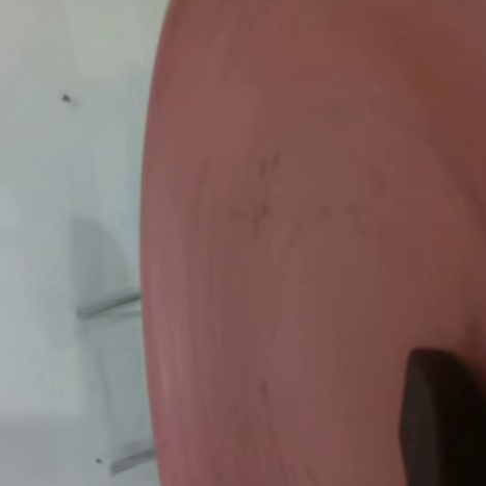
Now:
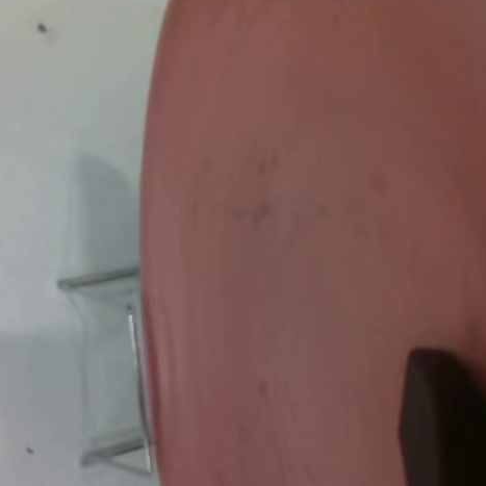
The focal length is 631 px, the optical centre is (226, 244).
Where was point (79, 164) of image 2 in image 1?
[111, 209]
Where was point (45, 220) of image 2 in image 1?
[88, 260]
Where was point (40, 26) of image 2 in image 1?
[64, 96]
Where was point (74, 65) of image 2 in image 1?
[95, 125]
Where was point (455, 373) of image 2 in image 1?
on the gripper
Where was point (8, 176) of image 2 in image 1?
[53, 227]
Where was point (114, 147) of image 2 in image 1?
[138, 190]
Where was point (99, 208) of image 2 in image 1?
[132, 244]
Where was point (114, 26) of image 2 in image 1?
[124, 88]
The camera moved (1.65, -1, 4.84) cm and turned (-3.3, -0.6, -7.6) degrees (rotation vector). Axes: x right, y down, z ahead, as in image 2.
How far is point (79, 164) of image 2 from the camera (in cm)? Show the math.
Same point in image 1: (111, 209)
Lens distortion: small
Without the rotation = (111, 209) rotated by (3.3, 0.6, 7.6) degrees = (125, 158)
Parallax in x = 125 − 79 = 46 px
Pixels from centre = 125 − 226 = -101 px
Depth = (focal length × move right − pixels from centre × move ahead) ÷ parallax = (631 × 1.65 − (-101) × 4.84) ÷ 46 = (1041.15 − (-488.84)) ÷ 46 = 1529.99 ÷ 46 = 33.3 cm
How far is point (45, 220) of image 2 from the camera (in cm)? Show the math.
Same point in image 1: (88, 260)
Lens distortion: small
Without the rotation = (88, 260) rotated by (3.3, 0.6, 7.6) degrees = (96, 206)
Parallax in x = 96 − 45 = 51 px
Pixels from centre = 96 − 226 = -130 px
Depth = (focal length × move right − pixels from centre × move ahead) ÷ parallax = (631 × 1.65 − (-130) × 4.84) ÷ 51 = (1041.15 − (-629.2)) ÷ 51 = 1670.35 ÷ 51 = 32.8 cm
